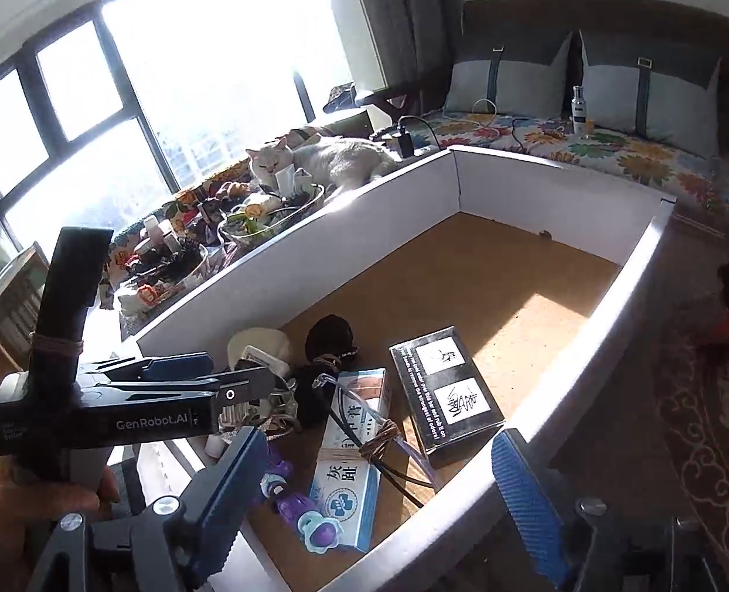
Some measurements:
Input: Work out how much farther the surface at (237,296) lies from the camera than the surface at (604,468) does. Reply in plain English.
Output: The range offset of the surface at (237,296) beyond the surface at (604,468) is 17.3 centimetres.
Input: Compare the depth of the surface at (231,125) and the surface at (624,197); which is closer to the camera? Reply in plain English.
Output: When the surface at (231,125) and the surface at (624,197) are compared by distance to the camera, the closer is the surface at (624,197).
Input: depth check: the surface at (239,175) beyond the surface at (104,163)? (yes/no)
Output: no
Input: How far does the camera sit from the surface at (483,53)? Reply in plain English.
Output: The surface at (483,53) sits 123.6 centimetres from the camera.
